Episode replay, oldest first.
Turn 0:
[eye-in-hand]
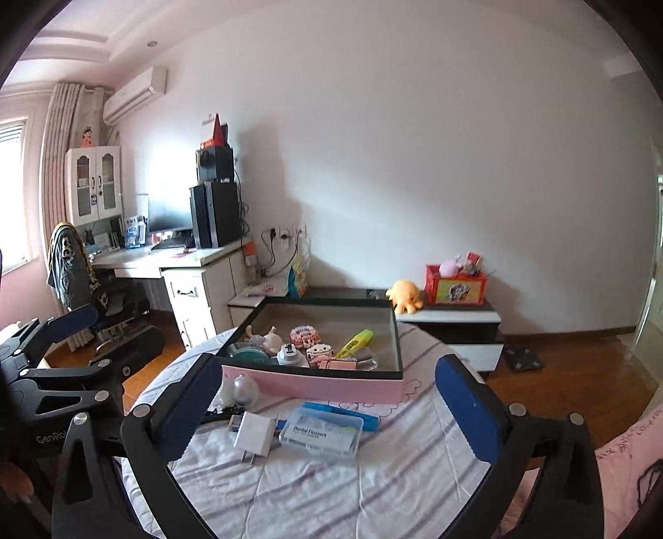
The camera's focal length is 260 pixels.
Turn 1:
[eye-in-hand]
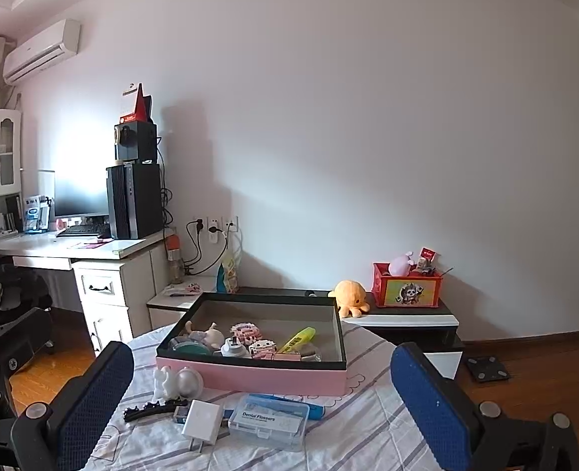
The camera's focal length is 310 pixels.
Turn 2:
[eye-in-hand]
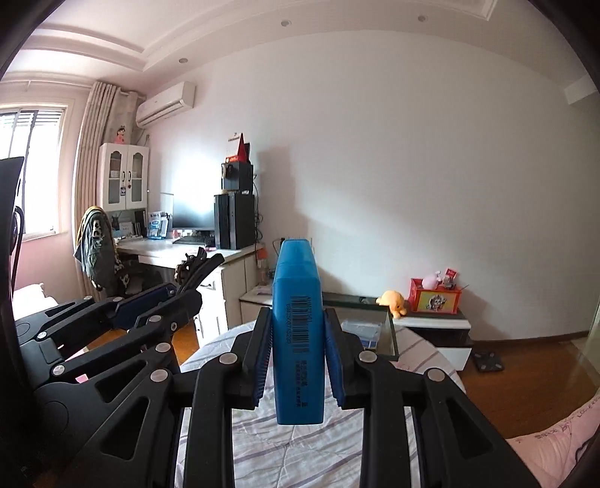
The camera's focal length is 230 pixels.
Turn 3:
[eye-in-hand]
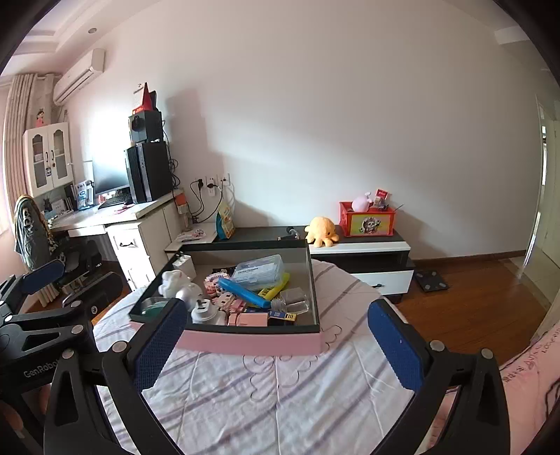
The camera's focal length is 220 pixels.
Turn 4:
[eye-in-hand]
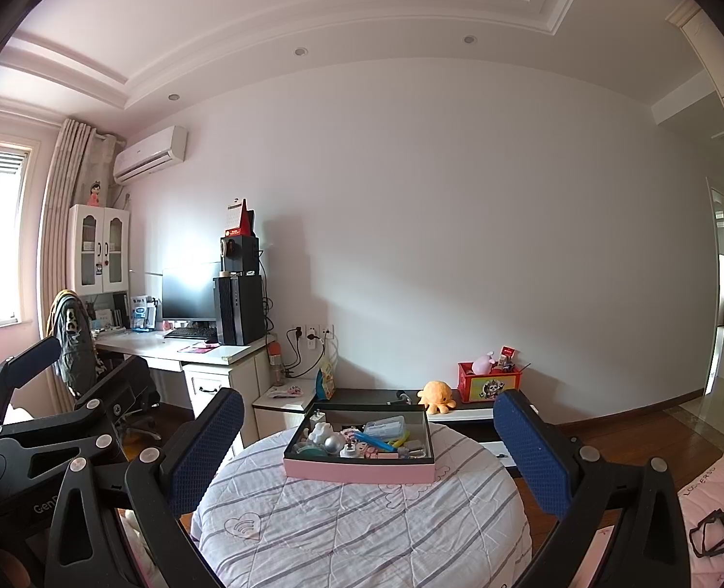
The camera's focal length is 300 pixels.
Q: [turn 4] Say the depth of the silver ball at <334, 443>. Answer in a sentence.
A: Along the camera's viewing axis, the silver ball at <334, 443> is 52 cm out.
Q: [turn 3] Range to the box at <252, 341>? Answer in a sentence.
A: The box at <252, 341> appears at a camera distance of 24 cm.
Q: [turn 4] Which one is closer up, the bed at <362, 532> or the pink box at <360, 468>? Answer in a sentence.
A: Looking at the bed at <362, 532> and the pink box at <360, 468>, the camera sits closer to the bed.
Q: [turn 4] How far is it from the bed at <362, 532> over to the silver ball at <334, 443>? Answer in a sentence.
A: The estimated distance from the silver ball at <334, 443> to the bed at <362, 532> is 20 cm.
